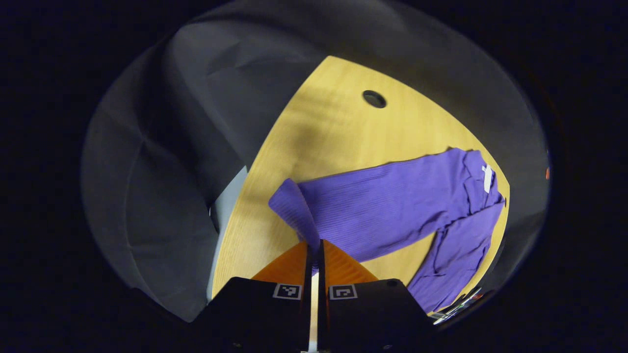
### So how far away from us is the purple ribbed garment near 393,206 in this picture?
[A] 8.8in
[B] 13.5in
A

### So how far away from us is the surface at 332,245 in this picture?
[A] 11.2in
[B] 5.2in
B

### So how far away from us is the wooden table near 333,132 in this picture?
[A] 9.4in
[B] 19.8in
A

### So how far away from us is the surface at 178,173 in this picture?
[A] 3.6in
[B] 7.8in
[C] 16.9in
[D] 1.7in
C

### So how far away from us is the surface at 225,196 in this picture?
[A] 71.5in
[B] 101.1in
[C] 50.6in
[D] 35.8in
D

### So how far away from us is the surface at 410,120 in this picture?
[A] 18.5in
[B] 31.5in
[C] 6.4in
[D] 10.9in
D

